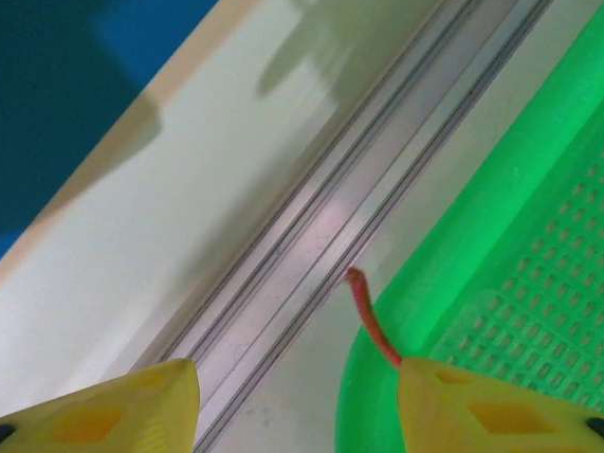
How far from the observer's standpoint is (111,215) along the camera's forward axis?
12.1 cm

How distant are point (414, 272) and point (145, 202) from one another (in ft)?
0.279

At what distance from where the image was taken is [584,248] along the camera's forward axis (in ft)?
0.649

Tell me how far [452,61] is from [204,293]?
0.630 ft

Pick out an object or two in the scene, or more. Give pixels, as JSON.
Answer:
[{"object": "thin red wire", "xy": [370, 321]}]

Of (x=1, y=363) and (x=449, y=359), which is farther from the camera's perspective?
(x=449, y=359)

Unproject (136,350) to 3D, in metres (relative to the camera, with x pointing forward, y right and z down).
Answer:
(0.215, -0.086, 0.065)

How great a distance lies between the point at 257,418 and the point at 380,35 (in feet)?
0.674

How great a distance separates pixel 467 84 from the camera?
9.14 inches

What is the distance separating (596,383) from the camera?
0.618 ft

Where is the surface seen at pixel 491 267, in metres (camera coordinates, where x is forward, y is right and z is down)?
(0.195, 0.088, 0.019)

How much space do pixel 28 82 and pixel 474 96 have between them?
0.704 feet

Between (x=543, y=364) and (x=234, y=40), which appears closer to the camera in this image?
(x=234, y=40)

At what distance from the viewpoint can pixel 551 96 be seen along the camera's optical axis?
11.9 cm

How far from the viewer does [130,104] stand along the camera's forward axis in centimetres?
9.8

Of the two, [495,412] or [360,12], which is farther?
[360,12]

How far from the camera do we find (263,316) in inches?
8.54

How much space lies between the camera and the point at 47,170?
0.089m
